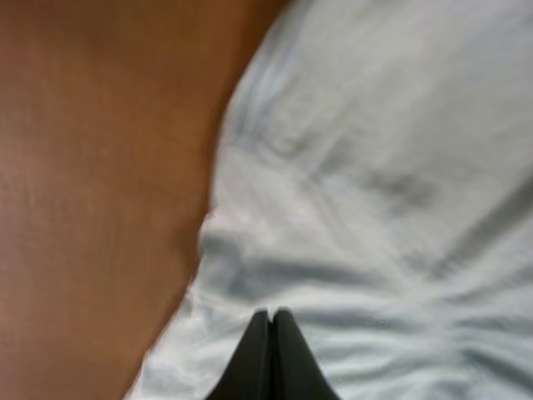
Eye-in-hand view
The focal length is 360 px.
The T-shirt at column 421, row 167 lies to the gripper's right.
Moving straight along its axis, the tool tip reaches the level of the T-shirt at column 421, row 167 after 94 millimetres.
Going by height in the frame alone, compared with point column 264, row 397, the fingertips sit higher.
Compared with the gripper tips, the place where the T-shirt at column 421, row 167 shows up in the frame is higher.
